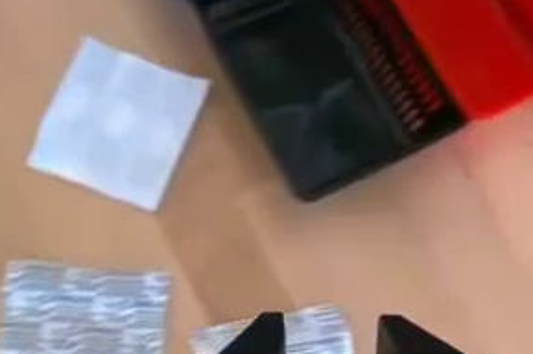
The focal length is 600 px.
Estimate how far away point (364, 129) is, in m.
0.382
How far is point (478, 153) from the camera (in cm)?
39.2
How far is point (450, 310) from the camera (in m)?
0.364
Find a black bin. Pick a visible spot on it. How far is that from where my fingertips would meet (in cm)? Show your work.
Where the fingertips would meet: at (338, 341), depth ≈ 10.9 cm
Black bin: at (312, 85), depth ≈ 38.6 cm
Ahead = object depth - fingertip depth = 38.6 - 10.9 = 27.7 cm
Right of the fingertips ≈ 1.0 cm
Down from the fingertips ≈ -11.7 cm
Distance = √(ahead² + right² + down²) = √(27.7² + 1.0² + (-11.7)²) = 30.1 cm
